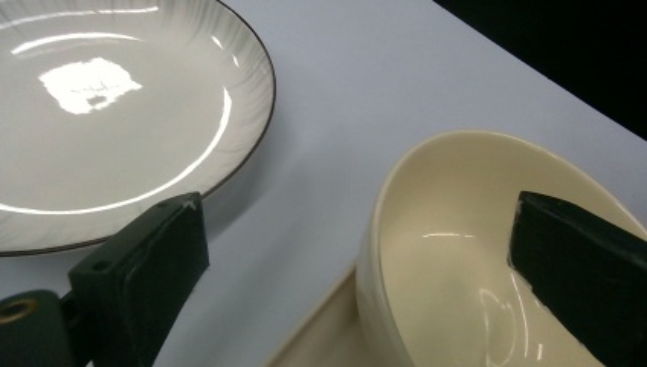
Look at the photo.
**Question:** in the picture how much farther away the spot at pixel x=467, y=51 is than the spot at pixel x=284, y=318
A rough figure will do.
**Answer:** 15 centimetres

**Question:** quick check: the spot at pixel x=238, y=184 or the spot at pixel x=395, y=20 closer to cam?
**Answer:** the spot at pixel x=238, y=184

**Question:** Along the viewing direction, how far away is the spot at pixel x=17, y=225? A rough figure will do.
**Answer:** 13 centimetres

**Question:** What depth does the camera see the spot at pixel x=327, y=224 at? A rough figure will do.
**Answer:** 17 centimetres

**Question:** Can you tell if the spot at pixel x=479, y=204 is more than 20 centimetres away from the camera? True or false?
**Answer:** false

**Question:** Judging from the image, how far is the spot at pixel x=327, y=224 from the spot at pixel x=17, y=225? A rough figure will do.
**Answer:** 13 centimetres

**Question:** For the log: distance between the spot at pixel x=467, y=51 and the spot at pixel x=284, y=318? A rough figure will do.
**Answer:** 27 centimetres

